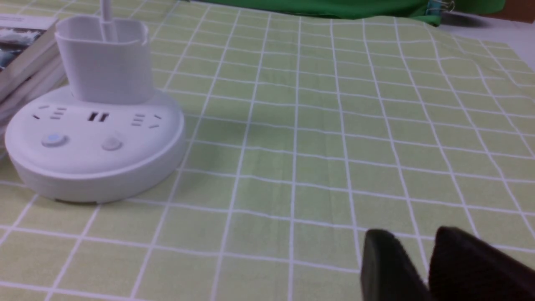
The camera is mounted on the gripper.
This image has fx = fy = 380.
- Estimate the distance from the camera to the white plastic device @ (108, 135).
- 11.6 in
